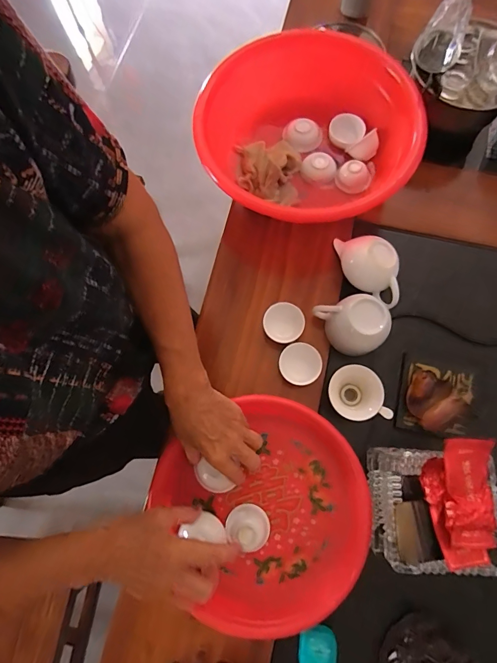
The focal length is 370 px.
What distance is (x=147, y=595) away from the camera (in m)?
0.354

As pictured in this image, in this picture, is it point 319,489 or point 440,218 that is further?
point 440,218

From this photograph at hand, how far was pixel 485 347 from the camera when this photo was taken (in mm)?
511

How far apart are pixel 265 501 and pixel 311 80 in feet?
1.986

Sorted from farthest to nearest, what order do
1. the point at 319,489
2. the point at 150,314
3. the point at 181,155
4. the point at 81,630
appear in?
the point at 181,155, the point at 81,630, the point at 319,489, the point at 150,314

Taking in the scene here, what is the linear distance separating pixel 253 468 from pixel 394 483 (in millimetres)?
170

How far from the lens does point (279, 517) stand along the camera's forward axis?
17.89 inches

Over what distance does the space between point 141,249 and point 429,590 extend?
52.2 cm

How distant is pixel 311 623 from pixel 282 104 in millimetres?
703

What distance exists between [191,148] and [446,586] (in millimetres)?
1528

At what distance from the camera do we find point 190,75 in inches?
62.57

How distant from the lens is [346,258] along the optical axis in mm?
512

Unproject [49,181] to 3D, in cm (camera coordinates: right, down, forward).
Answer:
(-13.5, -10.2, 25.2)

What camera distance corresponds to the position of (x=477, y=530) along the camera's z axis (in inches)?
15.38

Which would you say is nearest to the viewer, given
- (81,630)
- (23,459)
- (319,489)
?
(23,459)

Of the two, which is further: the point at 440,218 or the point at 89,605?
the point at 89,605

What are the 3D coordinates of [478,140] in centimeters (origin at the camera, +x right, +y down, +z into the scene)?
(39.7, -33.1, 64.0)

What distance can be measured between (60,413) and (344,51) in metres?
0.597

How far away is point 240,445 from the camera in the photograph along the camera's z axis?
0.414m

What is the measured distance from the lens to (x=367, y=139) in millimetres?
556

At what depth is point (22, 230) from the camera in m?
0.226

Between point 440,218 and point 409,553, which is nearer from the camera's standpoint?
point 409,553

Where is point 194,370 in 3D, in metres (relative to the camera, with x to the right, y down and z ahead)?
(-0.058, 0.042, 0.394)
